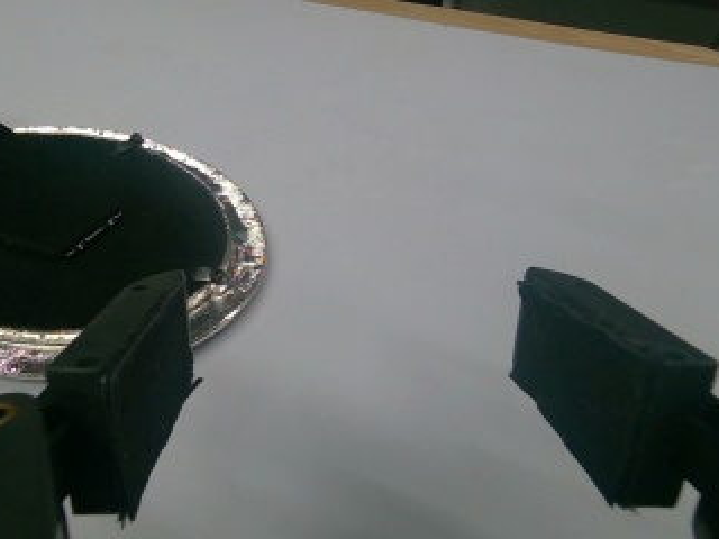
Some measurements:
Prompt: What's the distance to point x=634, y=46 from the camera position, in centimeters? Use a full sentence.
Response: From where the picture was taken, point x=634, y=46 is about 42.9 cm away.

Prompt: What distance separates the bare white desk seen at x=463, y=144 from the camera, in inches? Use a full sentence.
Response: The z-distance from the camera to the bare white desk seen at x=463, y=144 is 10.2 in.

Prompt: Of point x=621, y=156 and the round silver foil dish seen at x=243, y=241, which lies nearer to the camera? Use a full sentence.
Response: Between point x=621, y=156 and the round silver foil dish seen at x=243, y=241, the one closer to the camera is the round silver foil dish seen at x=243, y=241.

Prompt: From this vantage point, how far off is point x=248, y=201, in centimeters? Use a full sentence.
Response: Measured from the camera, point x=248, y=201 is 20.6 cm away.

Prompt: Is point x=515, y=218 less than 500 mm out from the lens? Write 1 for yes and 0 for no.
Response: 1

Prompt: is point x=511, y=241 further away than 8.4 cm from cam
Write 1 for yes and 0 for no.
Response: 1

